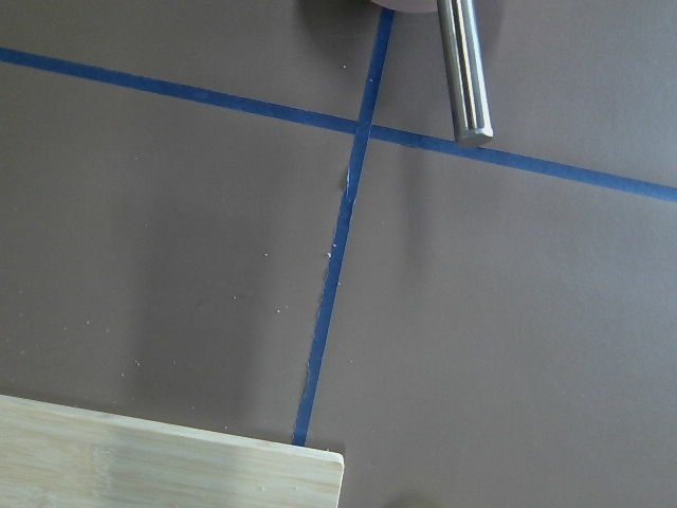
How far off is the point at (408, 160) from whoever took this picture? A rough figure will do. Tell me briefly.
Close to 36 centimeters.

So how far is the point at (408, 160) from the point at (326, 233)? A rough figure will do. Tell me briefly.
Approximately 8 centimeters.

i need the depth for the point at (427, 470)
A rough figure will do. Tell me briefly.
37 centimeters or so.

So how far away from us is the point at (13, 123) in this picture? A rough figure will do. Tell me briefly.
Maybe 36 centimeters.

Looking at this photo, what's the depth of the point at (326, 233)? A rough figure will do. Tell me briefly.
Maybe 36 centimeters.

Does the point at (342, 64) lie beyond 80 centimeters of the camera? Reply YES or NO.
NO

